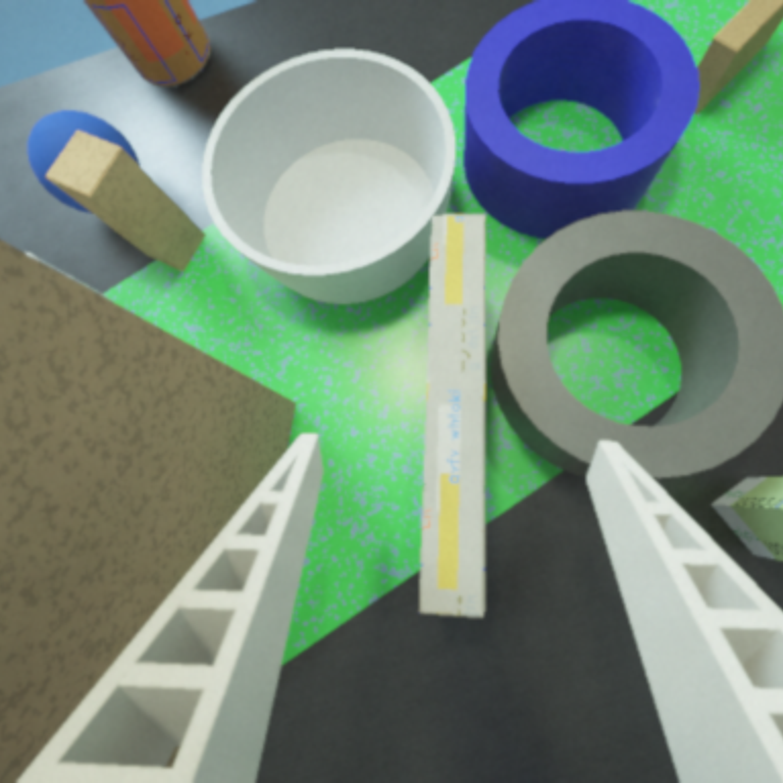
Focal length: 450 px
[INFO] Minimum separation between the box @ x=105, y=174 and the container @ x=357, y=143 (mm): 26 millimeters
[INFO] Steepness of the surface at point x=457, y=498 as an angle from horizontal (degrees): 0°
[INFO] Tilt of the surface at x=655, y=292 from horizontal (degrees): 90°
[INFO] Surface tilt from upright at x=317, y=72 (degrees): 4°
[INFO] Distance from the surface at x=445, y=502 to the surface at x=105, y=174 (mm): 207 millimeters
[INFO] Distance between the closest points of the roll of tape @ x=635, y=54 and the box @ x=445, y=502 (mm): 40 millimeters
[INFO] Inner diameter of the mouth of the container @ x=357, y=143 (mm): 117 millimeters
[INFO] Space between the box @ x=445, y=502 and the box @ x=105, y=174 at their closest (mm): 146 millimeters
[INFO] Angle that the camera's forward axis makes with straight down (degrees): 15°
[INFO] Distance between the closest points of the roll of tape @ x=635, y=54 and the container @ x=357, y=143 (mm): 10 millimeters
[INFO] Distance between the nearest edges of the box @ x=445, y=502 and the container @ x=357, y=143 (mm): 9 millimeters
